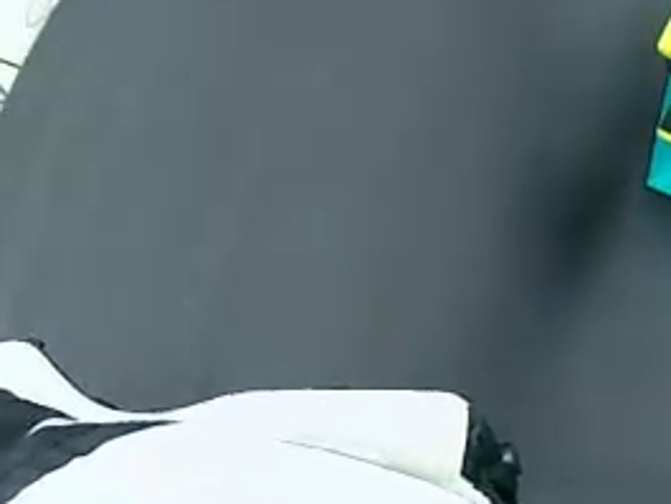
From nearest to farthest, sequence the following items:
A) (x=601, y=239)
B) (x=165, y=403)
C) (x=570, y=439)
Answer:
(x=570, y=439) < (x=601, y=239) < (x=165, y=403)

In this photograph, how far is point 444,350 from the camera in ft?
1.151

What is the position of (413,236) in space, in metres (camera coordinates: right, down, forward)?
(0.054, -0.010, 0.372)

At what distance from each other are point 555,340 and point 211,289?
25.4cm

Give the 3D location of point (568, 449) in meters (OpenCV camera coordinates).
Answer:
(0.155, 0.134, 0.318)

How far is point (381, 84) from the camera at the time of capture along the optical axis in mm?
406

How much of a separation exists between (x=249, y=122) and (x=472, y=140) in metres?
0.176

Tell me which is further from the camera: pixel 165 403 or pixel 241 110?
pixel 241 110

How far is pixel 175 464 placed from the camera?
0.074 m

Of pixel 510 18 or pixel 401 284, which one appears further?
pixel 510 18

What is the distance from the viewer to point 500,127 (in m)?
0.378

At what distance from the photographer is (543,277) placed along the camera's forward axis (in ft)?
1.140

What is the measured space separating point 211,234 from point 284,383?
0.417 ft

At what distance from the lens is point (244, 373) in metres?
0.379

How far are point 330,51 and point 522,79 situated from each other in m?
0.156

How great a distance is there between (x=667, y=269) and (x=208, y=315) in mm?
339

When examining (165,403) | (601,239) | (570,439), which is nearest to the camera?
(570,439)

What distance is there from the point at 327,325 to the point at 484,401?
121 millimetres

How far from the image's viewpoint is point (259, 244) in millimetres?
396

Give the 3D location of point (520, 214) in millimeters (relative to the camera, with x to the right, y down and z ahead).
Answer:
(128, -29, 361)

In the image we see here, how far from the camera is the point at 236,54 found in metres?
0.443

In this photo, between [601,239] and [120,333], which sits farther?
[120,333]

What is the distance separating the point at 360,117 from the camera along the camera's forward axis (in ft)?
1.321
